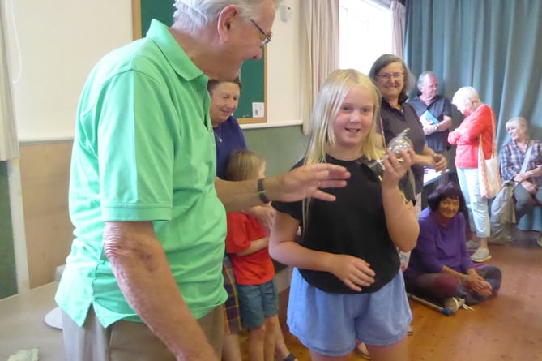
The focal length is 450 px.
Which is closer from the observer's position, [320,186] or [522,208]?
[320,186]

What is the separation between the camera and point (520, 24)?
476cm

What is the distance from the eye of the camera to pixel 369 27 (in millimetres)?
5055

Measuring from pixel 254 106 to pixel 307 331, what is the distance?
5.89ft

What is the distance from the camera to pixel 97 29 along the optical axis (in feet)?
6.06

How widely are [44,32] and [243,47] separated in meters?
1.13

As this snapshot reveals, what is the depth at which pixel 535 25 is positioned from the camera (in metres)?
4.67

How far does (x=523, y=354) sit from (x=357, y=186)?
178cm

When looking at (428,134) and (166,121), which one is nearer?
(166,121)

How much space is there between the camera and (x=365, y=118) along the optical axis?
1339 millimetres

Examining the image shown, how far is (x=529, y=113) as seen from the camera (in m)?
4.79

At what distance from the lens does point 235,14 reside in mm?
823

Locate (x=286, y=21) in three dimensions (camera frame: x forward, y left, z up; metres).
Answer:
(3.07, -0.10, 1.08)

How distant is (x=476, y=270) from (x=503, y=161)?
5.93 ft

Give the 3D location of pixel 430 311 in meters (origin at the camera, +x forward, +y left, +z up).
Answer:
(2.89, -1.02, -0.84)

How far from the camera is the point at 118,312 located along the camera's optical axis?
30.9 inches

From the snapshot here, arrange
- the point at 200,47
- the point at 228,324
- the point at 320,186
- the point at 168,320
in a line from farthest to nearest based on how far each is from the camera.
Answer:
1. the point at 228,324
2. the point at 320,186
3. the point at 200,47
4. the point at 168,320

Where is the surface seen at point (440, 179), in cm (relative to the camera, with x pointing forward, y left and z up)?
(487, -182, 1)

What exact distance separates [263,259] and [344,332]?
74cm

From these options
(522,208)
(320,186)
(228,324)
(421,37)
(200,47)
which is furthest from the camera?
(421,37)

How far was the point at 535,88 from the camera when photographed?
4.76m

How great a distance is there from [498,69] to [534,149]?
1.07 metres
